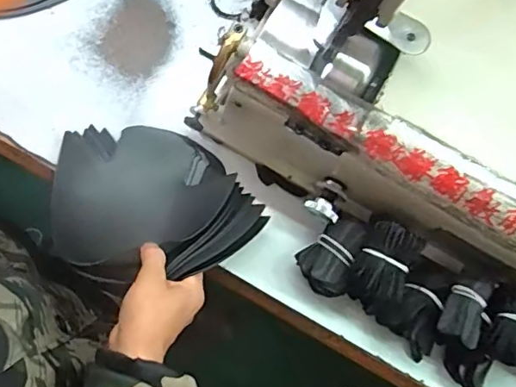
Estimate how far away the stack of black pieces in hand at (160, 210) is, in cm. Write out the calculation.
Edge pixels: (49, 214), (269, 214)
Physical span ≈ 22.5 cm
Span in pixels = 269 - 49 = 220 px
Focal length ≈ 510 px
Depth = focal length × physical span / span in pixels = 510 × 22.5 / 220 = 52.2 cm
